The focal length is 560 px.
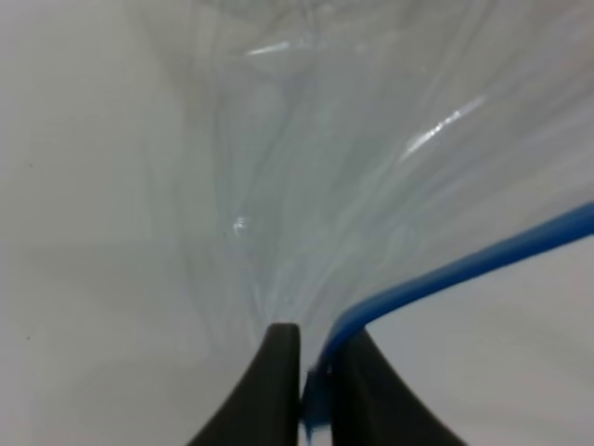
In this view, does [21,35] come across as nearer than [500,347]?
No

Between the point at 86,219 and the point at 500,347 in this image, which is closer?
the point at 500,347

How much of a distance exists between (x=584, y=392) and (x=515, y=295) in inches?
0.87

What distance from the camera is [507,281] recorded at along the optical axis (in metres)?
0.119

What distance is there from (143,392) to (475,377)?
88 mm

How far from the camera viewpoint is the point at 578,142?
116mm

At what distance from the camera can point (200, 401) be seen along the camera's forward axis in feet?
0.485

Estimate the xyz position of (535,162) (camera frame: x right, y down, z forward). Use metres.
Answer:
(0.050, -0.012, 0.119)

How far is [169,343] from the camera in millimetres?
152

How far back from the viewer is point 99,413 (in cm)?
16.0

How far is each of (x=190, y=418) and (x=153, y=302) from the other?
32 mm

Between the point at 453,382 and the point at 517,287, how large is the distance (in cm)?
2.4

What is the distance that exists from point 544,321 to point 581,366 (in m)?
0.011

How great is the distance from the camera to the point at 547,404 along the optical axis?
0.376ft

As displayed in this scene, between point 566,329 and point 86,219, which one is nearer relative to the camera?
point 566,329

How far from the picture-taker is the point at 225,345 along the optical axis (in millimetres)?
146

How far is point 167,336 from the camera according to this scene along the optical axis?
5.98 inches

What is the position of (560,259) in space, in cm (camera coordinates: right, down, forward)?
(5.3, 0.8, 11.5)

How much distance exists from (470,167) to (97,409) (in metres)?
0.120

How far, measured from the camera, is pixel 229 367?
0.145 m

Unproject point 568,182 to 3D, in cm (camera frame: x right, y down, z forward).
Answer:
(5.6, -0.8, 11.6)
